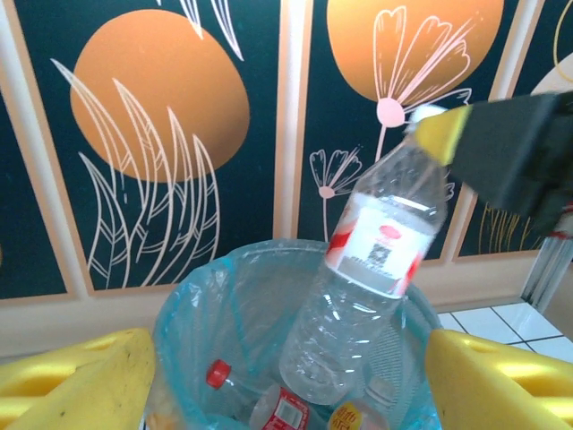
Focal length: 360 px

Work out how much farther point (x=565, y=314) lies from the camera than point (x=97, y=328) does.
12.7 centimetres
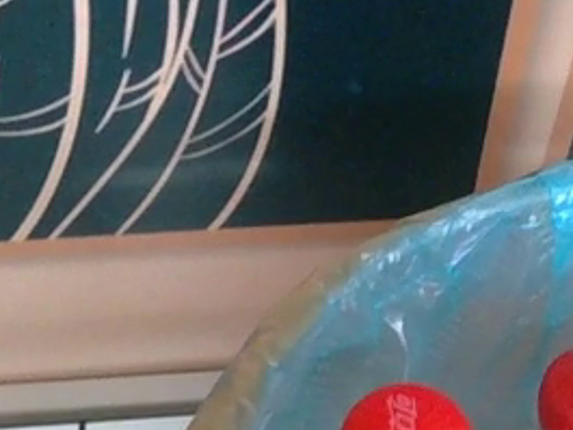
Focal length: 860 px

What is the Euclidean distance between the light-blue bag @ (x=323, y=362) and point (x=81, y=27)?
20.3 centimetres
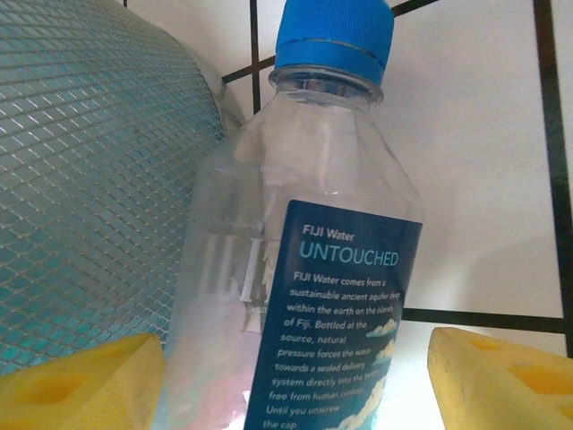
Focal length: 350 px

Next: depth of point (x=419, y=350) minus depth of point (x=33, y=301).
2.6 centimetres
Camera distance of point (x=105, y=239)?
9.5 centimetres
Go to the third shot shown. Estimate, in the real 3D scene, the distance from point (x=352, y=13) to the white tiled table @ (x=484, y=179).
5.8 centimetres
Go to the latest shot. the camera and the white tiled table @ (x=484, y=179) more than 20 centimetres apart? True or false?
False
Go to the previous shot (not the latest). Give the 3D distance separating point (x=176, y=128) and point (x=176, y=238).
7.6 centimetres
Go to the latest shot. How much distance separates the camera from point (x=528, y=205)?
9.5 centimetres
